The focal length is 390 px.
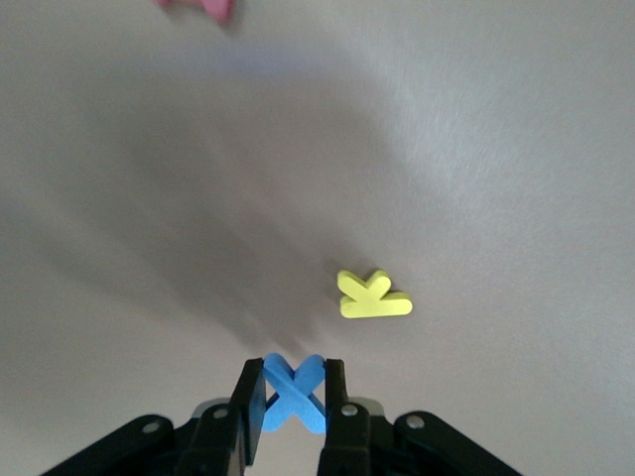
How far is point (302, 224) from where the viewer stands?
0.563 feet

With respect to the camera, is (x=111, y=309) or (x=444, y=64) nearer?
(x=444, y=64)

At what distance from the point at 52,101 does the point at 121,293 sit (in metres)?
0.089

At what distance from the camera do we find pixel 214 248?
0.579ft

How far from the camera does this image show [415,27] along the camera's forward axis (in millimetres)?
146

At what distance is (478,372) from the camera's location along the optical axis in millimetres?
191

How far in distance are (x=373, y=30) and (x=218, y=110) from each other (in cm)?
6.9

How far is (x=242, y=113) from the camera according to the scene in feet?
0.520

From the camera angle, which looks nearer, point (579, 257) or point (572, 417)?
point (579, 257)

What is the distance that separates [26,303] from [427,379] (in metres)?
0.204

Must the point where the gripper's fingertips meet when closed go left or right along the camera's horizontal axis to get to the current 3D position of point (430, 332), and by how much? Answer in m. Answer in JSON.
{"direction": "right", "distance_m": 0.064}

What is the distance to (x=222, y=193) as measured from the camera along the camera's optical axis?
169 millimetres

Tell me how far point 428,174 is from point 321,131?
4.8 centimetres

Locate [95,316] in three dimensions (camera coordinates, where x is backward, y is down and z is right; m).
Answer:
(-0.190, 0.039, -0.112)

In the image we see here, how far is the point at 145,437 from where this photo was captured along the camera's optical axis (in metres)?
0.103

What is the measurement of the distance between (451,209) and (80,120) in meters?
0.163

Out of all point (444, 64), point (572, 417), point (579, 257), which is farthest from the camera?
point (572, 417)

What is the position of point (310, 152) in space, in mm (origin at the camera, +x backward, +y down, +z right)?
(-162, -37, -4)

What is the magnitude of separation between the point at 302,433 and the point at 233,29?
19.7cm

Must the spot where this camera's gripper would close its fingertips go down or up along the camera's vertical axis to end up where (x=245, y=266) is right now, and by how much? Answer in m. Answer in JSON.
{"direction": "up", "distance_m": 0.047}

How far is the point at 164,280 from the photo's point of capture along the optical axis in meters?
0.182

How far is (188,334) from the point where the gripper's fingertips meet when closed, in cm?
6.2

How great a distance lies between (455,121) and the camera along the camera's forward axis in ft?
0.511

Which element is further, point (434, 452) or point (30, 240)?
point (30, 240)

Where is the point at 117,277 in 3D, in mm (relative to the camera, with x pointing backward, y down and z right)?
(-183, 18, -97)

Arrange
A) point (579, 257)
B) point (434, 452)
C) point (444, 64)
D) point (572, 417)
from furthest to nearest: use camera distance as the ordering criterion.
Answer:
point (572, 417) > point (579, 257) > point (444, 64) > point (434, 452)

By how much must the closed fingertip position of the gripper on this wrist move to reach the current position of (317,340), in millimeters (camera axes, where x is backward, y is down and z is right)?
(-25, -10, 10)
